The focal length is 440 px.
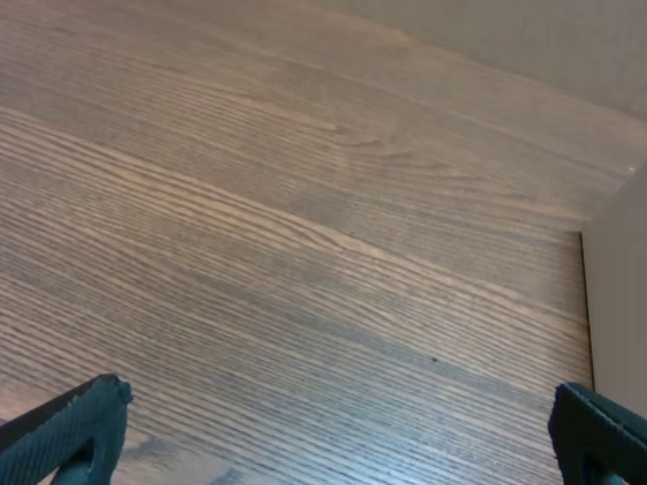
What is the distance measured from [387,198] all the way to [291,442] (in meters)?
0.193

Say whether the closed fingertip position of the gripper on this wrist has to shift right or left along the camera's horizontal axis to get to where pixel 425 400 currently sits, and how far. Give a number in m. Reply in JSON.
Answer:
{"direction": "right", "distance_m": 0.052}

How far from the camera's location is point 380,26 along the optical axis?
21.64 inches

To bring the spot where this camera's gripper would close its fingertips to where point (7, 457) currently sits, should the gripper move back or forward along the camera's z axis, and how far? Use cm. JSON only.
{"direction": "back", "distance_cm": 3.1}

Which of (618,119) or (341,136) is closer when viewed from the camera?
(341,136)

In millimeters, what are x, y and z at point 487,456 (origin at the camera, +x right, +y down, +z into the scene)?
(85, 111, 221)

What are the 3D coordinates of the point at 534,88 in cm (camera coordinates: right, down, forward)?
(26.0, -19.0, 52.7)

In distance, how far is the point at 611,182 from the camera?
1.375 ft

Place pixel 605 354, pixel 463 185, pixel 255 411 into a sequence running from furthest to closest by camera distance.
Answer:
pixel 463 185 > pixel 605 354 > pixel 255 411

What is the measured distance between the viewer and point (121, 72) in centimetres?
37.7

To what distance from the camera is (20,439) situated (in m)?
0.067

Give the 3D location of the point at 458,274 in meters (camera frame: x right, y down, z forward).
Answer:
(0.094, 0.022, 0.300)

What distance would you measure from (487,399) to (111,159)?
11.33 inches

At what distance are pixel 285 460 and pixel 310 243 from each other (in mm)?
135

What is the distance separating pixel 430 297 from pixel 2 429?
0.244m

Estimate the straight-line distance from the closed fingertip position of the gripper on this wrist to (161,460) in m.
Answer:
0.139

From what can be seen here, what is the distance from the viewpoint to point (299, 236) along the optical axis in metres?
0.295

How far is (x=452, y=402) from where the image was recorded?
0.237m

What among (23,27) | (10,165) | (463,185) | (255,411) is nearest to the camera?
(255,411)

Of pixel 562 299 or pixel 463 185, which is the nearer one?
pixel 562 299

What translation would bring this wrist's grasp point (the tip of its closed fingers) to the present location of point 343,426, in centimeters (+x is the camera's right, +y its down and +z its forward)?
(0.7, 5.8, 12.3)

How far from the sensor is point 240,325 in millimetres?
244

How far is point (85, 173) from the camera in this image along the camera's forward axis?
295 millimetres

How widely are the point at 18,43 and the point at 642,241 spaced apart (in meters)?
0.499

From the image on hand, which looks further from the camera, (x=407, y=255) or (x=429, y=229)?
(x=429, y=229)

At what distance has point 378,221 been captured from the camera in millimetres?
319

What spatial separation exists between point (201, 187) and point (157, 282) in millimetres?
82
